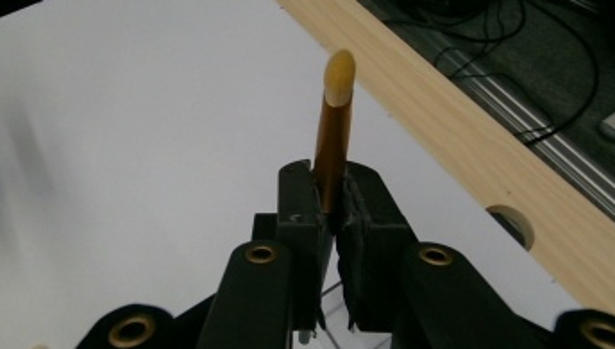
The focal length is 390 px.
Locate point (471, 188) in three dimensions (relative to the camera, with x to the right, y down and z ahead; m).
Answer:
(0.159, 0.014, 0.388)

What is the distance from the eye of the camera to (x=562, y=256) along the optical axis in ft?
1.165

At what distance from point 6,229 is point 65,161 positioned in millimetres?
80

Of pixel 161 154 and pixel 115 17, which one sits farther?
pixel 115 17

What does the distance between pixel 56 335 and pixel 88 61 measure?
11.89 inches

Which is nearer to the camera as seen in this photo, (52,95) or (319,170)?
(319,170)

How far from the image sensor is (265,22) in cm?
46.5

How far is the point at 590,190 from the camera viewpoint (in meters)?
1.088

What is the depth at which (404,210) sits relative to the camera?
0.353 m

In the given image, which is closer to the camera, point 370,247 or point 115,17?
point 370,247

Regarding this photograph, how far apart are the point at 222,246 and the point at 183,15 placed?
30.7 centimetres

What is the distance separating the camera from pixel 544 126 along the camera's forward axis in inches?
47.32

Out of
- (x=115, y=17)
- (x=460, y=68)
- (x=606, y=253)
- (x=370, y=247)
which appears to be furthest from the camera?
(x=460, y=68)

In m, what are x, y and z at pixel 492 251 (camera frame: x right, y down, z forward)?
(0.154, 0.064, 0.335)

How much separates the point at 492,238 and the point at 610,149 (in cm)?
109.4

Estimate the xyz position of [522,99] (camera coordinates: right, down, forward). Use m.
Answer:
(0.679, -0.238, 1.257)

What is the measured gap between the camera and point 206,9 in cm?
47.6

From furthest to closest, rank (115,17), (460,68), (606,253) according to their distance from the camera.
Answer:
(460,68) > (115,17) > (606,253)

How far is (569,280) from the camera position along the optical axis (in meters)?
0.346

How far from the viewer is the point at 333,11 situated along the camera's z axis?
51.2 cm

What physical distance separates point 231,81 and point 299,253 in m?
0.371

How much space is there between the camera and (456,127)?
42.1 cm

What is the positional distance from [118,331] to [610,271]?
415 millimetres
